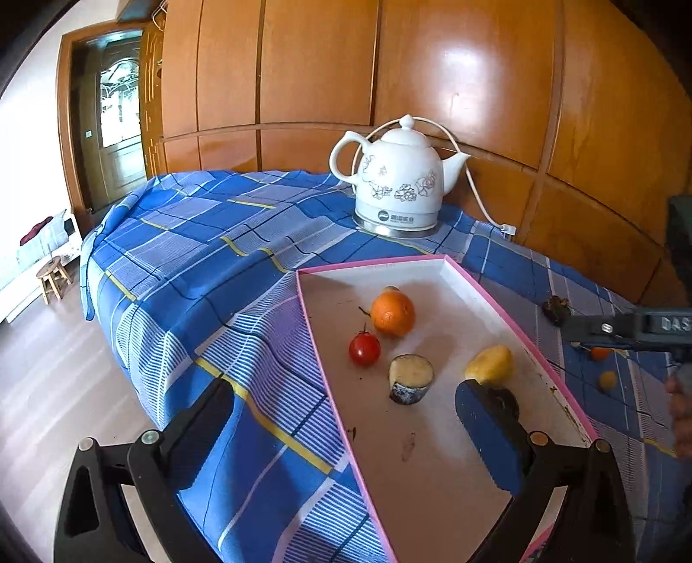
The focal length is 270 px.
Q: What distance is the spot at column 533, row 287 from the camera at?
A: Approximately 13.1in
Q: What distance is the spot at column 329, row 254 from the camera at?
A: Approximately 13.8in
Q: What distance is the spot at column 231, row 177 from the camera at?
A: Approximately 25.8in
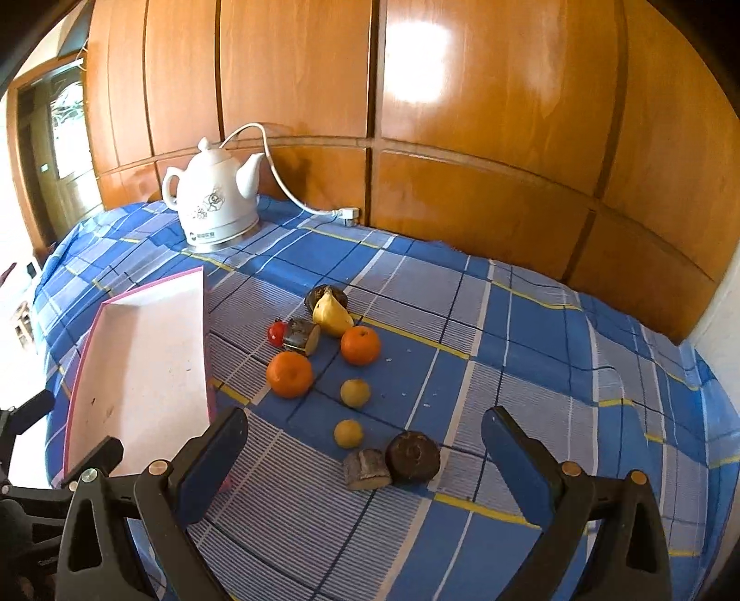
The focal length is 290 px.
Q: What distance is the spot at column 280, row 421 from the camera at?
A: Approximately 9.1in
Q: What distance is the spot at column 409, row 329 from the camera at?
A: Approximately 12.6in
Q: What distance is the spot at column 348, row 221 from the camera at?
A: Approximately 19.8in
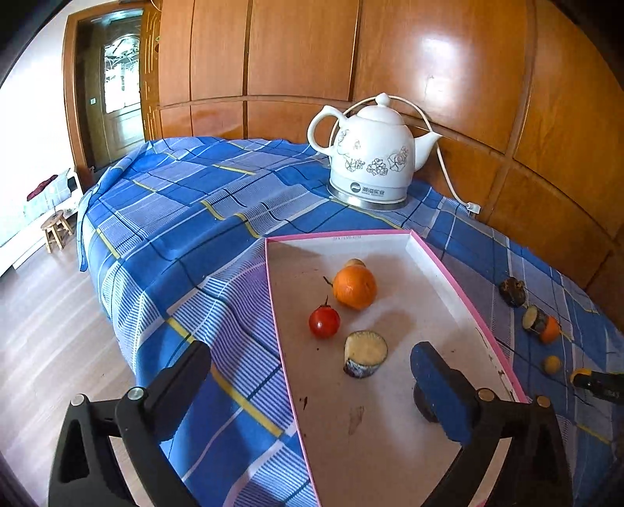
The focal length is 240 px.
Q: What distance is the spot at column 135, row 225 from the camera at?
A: Approximately 12.3in
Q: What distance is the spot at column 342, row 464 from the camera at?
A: Approximately 4.8in
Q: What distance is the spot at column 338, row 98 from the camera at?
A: Approximately 18.8in
